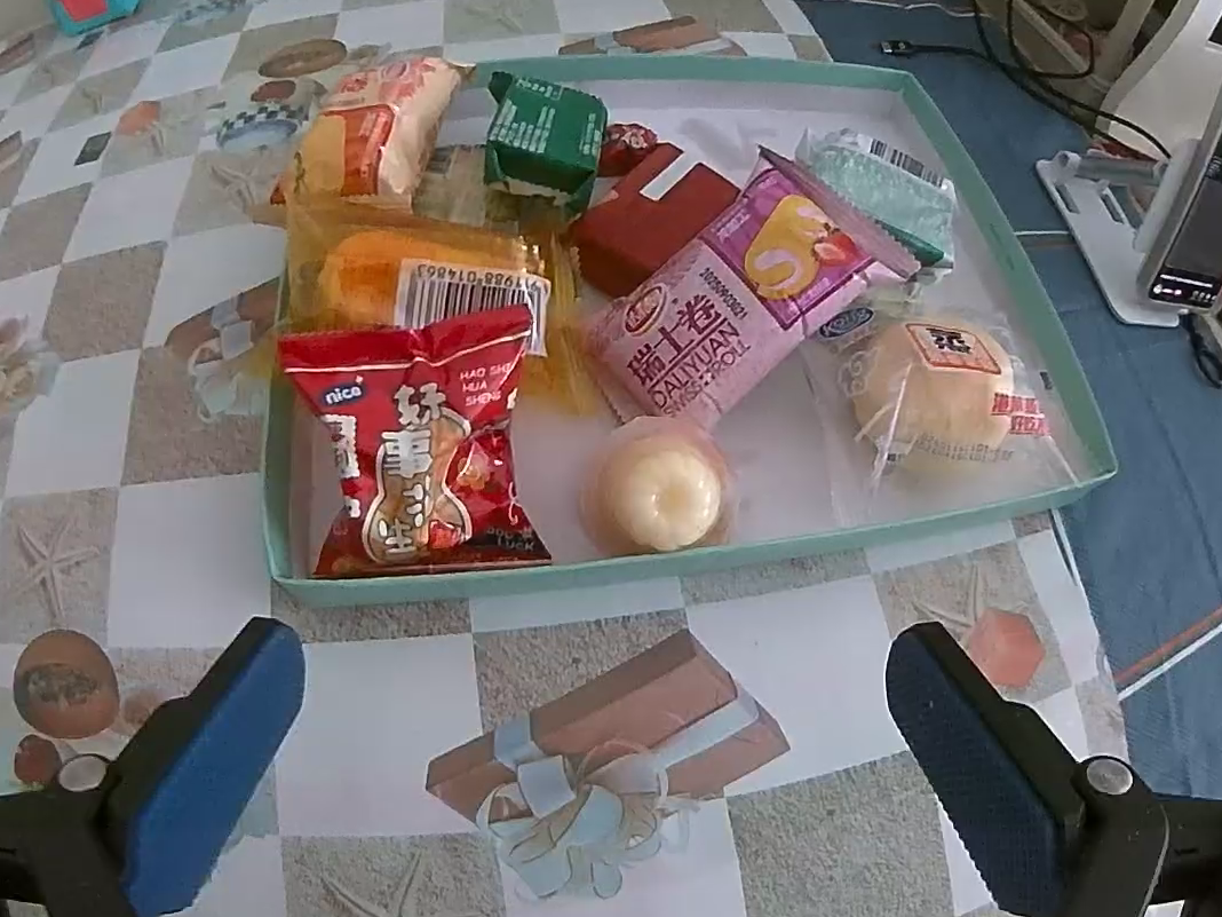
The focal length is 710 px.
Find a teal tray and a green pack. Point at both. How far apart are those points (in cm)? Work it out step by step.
Teal tray: at (1024, 295), depth ≈ 25.6 cm
Green pack: at (548, 129), depth ≈ 24.2 cm
Offset across the image ≈ 20.8 cm
Depth offset = 25.6 - 24.2 = 1.4 cm
Distance = √(offset across the image² + depth offset²) = √(20.8² + 1.4²) = 20.8 cm
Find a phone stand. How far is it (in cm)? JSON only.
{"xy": [1113, 232], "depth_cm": 30.9}
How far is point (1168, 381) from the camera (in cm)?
26.7
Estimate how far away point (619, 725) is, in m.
0.193
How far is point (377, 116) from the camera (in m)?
0.228
